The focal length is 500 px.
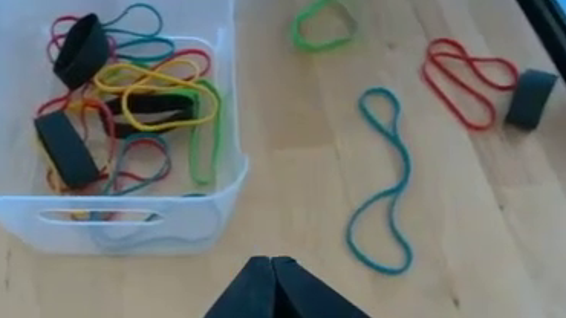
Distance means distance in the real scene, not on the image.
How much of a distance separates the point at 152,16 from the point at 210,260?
0.190m

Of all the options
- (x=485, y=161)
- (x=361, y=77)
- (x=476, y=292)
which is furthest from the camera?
(x=361, y=77)

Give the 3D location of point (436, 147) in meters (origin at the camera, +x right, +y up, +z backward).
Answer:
(0.101, 0.007, -0.352)

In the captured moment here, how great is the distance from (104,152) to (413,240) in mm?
199

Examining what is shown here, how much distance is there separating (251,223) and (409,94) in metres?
0.158

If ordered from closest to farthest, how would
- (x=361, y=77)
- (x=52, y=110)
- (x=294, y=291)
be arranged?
(x=294, y=291) < (x=52, y=110) < (x=361, y=77)

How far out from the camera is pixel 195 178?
30.6 centimetres

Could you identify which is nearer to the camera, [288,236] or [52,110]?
[288,236]

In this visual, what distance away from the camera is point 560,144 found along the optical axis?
0.371m

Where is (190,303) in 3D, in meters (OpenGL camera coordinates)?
(-0.051, -0.080, -0.265)

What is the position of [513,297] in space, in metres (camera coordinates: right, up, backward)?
(0.130, -0.080, -0.300)

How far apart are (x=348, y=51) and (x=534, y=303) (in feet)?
0.692

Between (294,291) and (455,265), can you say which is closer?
(294,291)

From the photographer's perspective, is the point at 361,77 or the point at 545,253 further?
the point at 361,77

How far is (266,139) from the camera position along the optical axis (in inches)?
13.16

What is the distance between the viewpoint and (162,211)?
8.79 inches

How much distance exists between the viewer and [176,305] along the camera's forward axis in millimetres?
263

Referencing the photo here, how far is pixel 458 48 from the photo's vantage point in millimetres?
411

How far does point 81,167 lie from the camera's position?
277 mm

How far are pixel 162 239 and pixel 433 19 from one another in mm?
292

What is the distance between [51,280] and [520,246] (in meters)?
0.279

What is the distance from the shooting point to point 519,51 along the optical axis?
1.372 feet

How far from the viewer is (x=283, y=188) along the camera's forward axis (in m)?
0.316
